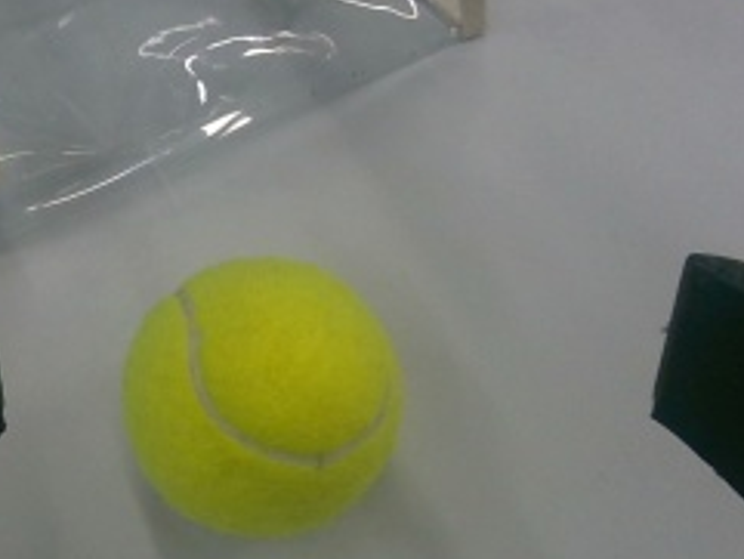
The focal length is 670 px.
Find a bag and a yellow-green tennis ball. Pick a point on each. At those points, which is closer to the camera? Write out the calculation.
Bag: at (4, 60), depth ≈ 28.2 cm
Yellow-green tennis ball: at (260, 387), depth ≈ 13.4 cm
Compare the depths: 13.4 < 28.2
Answer: yellow-green tennis ball
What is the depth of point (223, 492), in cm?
13.9
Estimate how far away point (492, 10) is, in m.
0.272
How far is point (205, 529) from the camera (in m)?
0.181
